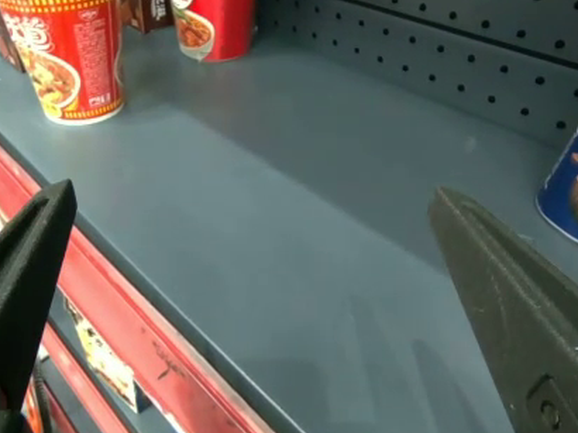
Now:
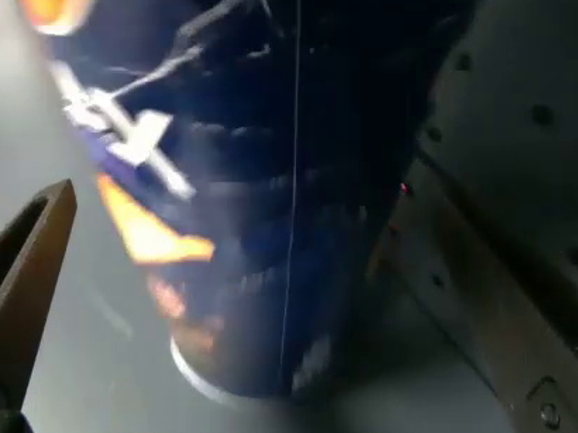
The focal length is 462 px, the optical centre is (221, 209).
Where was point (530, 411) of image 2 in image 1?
on the gripper
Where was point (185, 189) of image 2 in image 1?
out of view
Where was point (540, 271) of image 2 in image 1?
on the gripper
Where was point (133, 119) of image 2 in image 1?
out of view
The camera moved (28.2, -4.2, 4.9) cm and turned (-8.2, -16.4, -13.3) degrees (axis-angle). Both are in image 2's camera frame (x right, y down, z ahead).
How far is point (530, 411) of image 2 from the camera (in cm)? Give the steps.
In image 1: it moves with the camera, so can't triangulate
Depth by eye ≈ 8.1 cm
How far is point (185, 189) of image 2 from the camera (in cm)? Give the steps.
In image 1: out of view, so can't triangulate
Depth by eye ≈ 7.8 cm
